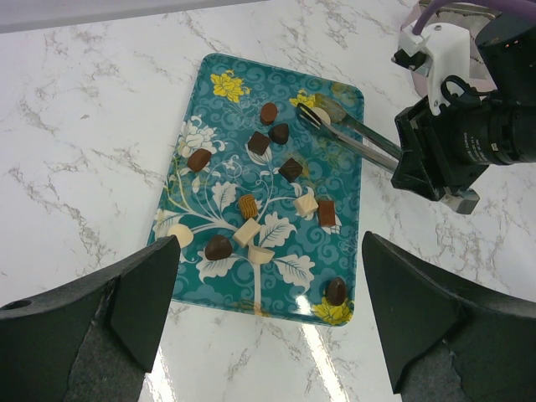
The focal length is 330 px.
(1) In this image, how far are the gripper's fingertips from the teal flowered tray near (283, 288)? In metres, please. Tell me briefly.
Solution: About 0.282 m from the teal flowered tray.
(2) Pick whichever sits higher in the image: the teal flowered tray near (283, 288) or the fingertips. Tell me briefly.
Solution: In the image, the fingertips appear higher than the teal flowered tray near (283, 288).
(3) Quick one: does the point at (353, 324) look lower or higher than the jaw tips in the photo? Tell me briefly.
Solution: In the photo, the point at (353, 324) appears lower than the jaw tips.
